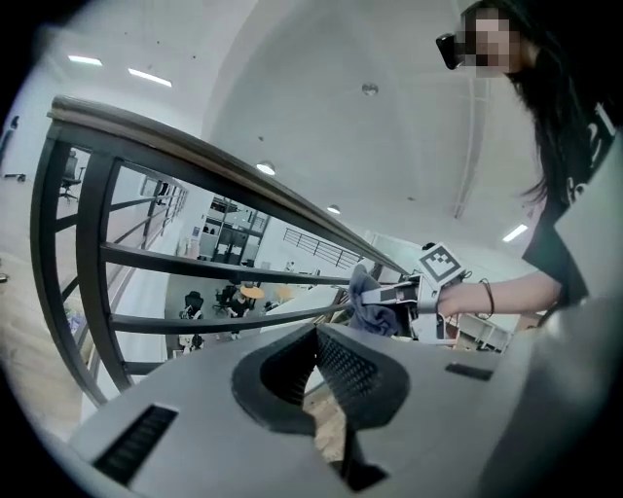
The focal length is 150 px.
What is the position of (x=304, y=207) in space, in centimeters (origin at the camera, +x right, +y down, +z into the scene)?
(-3.1, -12.7, 44.0)

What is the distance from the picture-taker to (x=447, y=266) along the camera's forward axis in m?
0.195

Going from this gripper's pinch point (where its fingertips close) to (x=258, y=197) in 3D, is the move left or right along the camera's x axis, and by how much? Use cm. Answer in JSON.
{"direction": "left", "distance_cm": 14.6}

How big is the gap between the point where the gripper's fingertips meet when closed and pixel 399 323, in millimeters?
226

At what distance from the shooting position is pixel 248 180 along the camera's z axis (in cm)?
30.2

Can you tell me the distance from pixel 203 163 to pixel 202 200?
330.01 inches

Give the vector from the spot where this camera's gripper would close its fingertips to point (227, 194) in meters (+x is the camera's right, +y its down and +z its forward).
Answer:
(-0.205, -0.178, 0.184)

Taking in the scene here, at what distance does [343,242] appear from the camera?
677 mm

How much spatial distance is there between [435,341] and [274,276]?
17.47 inches

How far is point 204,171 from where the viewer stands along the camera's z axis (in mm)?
238

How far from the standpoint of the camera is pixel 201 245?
696.5 centimetres

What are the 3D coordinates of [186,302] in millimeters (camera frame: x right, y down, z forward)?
(-3614, 1533, 3251)

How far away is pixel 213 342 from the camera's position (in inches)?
105.60

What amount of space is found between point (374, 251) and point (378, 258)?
149mm

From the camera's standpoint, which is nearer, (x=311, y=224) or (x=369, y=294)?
(x=369, y=294)

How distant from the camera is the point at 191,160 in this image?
8.17 inches

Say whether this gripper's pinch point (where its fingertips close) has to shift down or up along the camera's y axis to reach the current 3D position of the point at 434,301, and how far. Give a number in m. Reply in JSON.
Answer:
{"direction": "down", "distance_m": 0.030}

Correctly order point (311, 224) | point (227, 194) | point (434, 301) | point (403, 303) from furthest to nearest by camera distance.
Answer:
point (311, 224), point (227, 194), point (403, 303), point (434, 301)

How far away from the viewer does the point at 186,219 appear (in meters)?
5.871

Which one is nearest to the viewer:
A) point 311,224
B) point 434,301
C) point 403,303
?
point 434,301

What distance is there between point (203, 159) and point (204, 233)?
8908mm

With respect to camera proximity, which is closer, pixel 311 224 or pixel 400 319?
pixel 400 319

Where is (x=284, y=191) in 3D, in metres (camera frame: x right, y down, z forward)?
(-0.079, -0.157, 0.378)

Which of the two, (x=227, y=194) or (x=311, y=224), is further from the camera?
(x=311, y=224)

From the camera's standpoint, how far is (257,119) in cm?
282.7

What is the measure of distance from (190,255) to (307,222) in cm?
867.7
